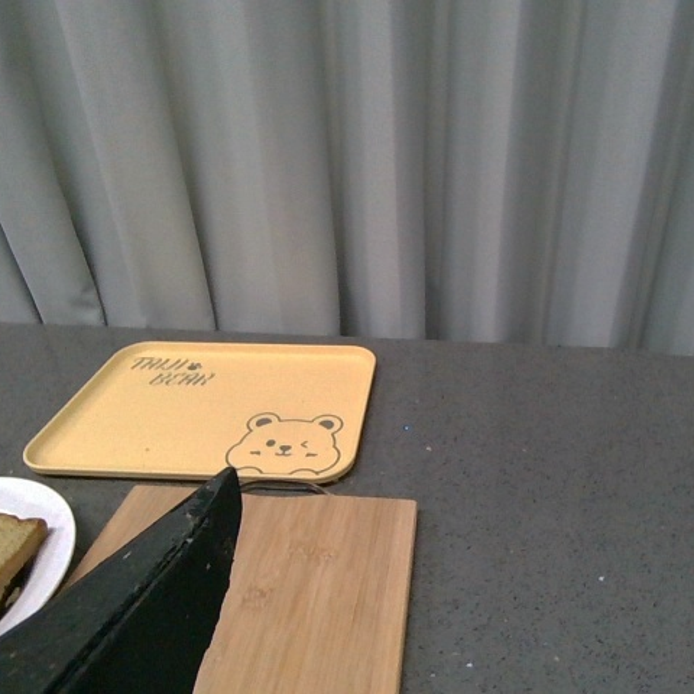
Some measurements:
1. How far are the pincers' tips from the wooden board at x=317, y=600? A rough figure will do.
33 cm
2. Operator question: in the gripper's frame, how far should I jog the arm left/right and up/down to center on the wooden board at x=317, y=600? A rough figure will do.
8 cm to the left and 27 cm down
